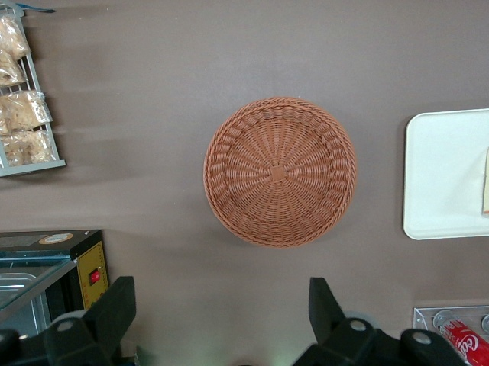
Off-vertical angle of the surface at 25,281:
3°
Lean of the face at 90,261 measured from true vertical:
3°
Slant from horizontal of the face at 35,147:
12°
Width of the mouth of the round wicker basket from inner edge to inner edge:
0.27 metres
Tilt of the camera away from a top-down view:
10°
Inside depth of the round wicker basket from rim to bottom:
0.05 metres
